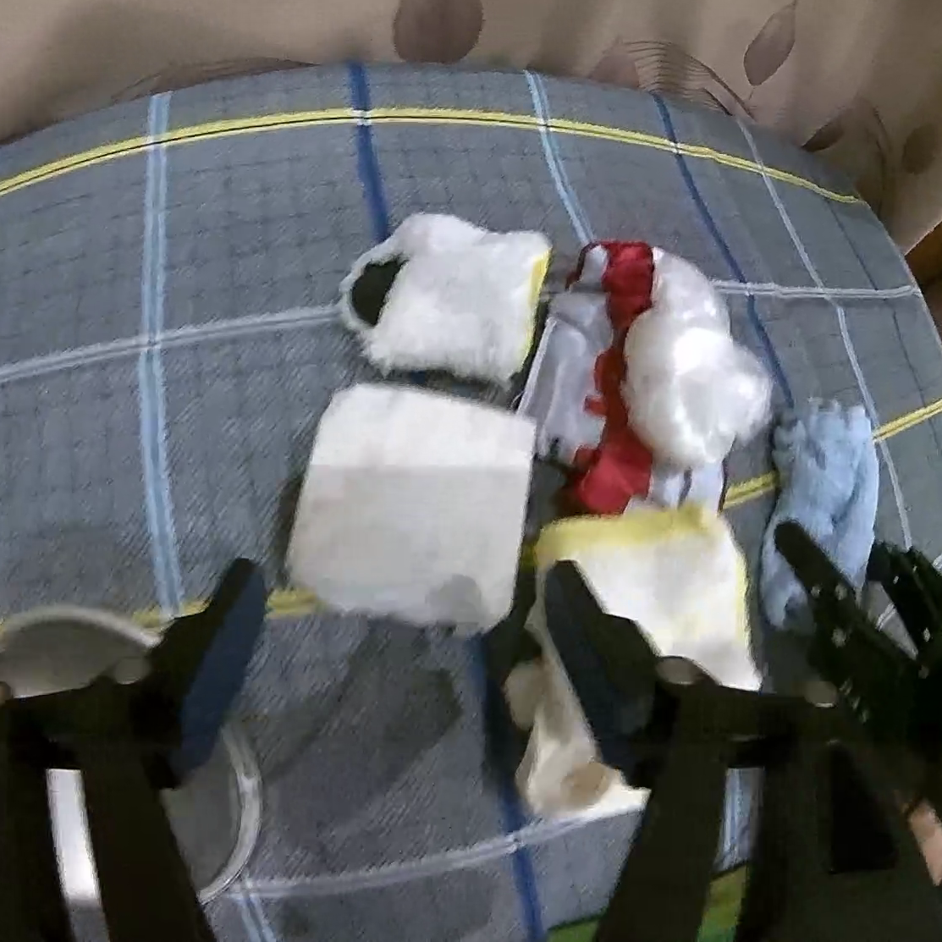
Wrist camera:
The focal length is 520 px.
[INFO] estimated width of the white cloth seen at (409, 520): 69 millimetres
